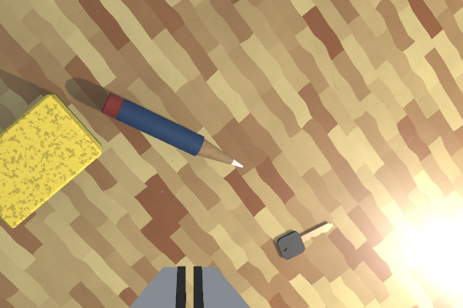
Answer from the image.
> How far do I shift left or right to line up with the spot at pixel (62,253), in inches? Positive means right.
-4.5
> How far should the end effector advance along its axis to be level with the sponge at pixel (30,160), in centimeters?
25.1
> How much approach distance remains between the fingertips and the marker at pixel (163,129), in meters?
0.290
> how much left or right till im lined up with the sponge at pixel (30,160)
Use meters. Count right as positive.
-0.122
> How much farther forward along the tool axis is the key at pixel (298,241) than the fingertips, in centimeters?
30.3
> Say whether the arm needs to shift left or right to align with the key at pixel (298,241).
right
